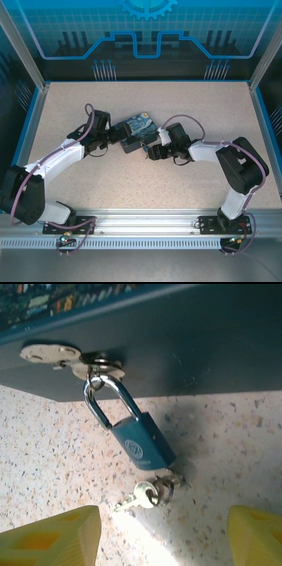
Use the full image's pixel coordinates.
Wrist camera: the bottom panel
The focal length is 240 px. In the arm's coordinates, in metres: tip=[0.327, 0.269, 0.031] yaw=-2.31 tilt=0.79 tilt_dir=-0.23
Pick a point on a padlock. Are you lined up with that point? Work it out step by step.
Padlock: pixel (144, 445)
Spot straight below the gripper: (183, 510)
Error right in the picture ≈ -0.006 m
Error up in the picture ≈ 0.029 m
Picture right, in the arm's axes = (cos(yaw), sin(yaw)) = (cos(-2.31), sin(-2.31)) = (-0.674, -0.739)
Picture up, in the arm's axes = (-sin(yaw), cos(yaw)) = (0.739, -0.674)
Move = error right · picture right + error up · picture up = -0.006 · (-0.674, -0.739) + 0.029 · (0.739, -0.674) = (0.025, -0.015) m
Goal = tip + move = (0.327, 0.269) + (0.025, -0.015) = (0.352, 0.254) m
Distance to move = √(0.025² + (-0.015)²) = 0.029 m
Lined up (within 0.02 m)? 0.029 ≥ 0.02, so no
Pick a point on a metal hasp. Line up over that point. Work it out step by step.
Metal hasp: pixel (51, 353)
Spot straight below the gripper: (183, 510)
Error right in the picture ≈ -0.016 m
Error up in the picture ≈ 0.053 m
Picture right, in the arm's axes = (cos(yaw), sin(yaw)) = (cos(-2.31), sin(-2.31)) = (-0.674, -0.739)
Picture up, in the arm's axes = (-sin(yaw), cos(yaw)) = (0.739, -0.674)
Move = error right · picture right + error up · picture up = -0.016 · (-0.674, -0.739) + 0.053 · (0.739, -0.674) = (0.050, -0.024) m
Goal = tip + move = (0.327, 0.269) + (0.050, -0.024) = (0.377, 0.245) m
Distance to move = √(0.050² + (-0.024)²) = 0.055 m
Lined up before moving (within 0.02 m)? 0.055 ≥ 0.02, so no
